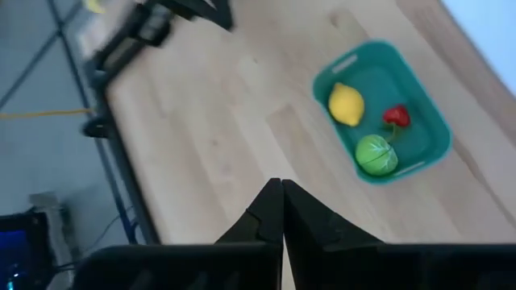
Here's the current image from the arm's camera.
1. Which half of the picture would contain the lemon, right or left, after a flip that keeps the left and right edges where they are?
right
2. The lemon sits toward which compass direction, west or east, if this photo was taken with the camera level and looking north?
east
